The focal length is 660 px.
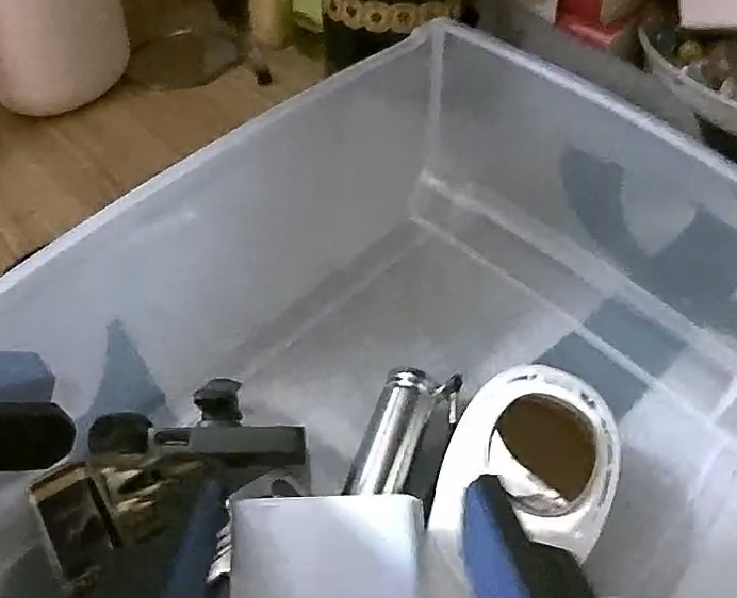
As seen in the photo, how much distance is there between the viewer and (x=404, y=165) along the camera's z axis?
225mm

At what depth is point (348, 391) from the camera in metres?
0.20

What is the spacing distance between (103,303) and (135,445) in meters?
0.04

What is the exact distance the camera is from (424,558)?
114mm

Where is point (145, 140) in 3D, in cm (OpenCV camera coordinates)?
(-10.9, -7.9, 30.6)

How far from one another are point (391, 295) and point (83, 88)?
0.22 metres

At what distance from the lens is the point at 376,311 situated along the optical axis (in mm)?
220

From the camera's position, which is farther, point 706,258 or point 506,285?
point 506,285

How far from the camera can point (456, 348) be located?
0.687 feet

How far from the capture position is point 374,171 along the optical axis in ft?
0.70

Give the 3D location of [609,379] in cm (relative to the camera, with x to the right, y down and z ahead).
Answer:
(7.8, 2.5, 20.1)

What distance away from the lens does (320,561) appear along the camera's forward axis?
11.1 centimetres

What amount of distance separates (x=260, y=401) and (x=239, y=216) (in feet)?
0.19

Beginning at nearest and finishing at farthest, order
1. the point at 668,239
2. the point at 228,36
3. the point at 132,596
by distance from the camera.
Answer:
the point at 132,596 → the point at 668,239 → the point at 228,36

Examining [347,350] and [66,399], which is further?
[347,350]

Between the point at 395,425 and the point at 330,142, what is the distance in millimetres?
83

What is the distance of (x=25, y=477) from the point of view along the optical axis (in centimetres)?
17.5

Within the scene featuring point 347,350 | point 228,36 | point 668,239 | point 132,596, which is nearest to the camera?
point 132,596

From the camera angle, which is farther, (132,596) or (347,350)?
(347,350)

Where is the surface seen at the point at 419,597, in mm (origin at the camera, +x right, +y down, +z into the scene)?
(9, 53, 108)

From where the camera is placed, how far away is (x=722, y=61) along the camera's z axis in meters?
0.26

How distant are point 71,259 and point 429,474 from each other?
10.3 centimetres
